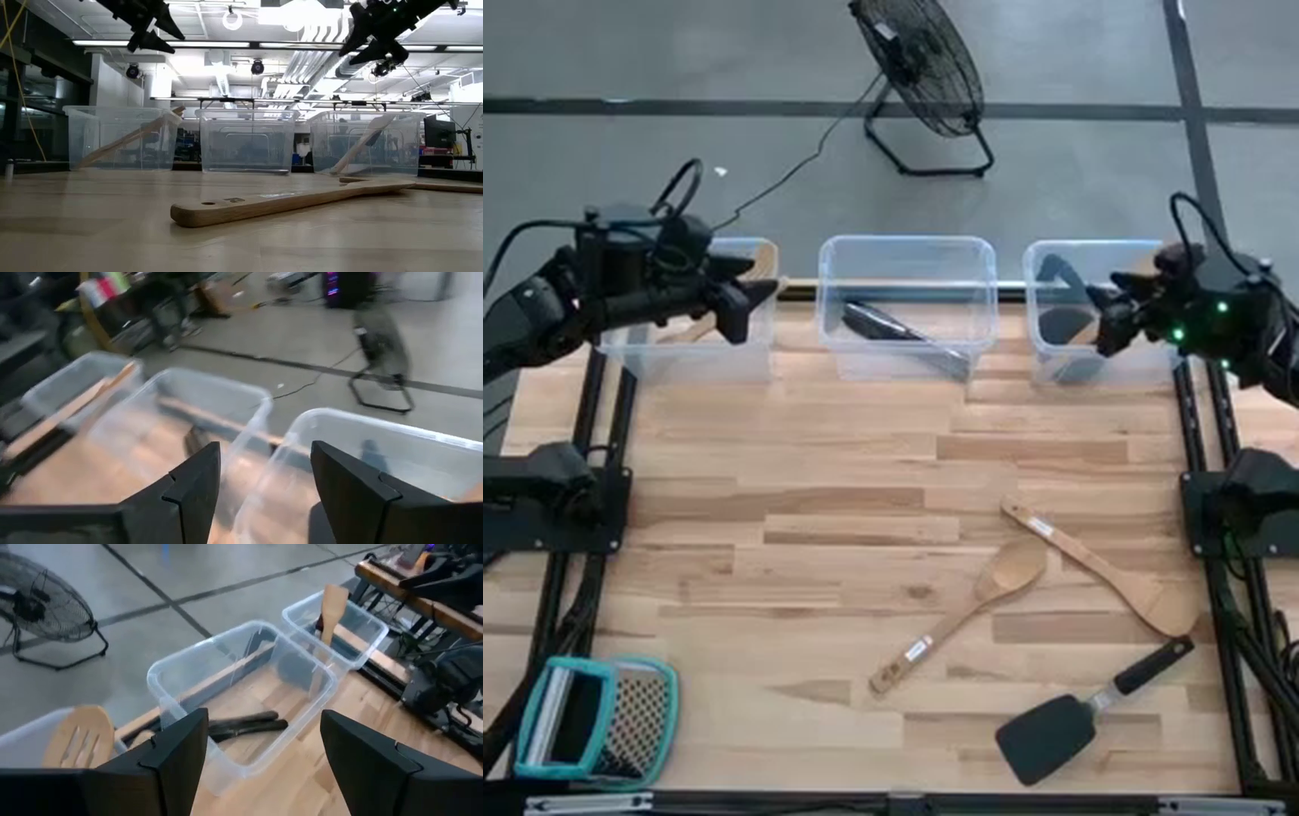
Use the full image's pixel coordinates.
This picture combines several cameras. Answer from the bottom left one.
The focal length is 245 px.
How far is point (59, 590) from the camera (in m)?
1.179
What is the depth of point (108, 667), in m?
1.536
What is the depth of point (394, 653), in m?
2.289
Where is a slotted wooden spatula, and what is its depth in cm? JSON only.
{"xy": [75, 736], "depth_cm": 23.1}
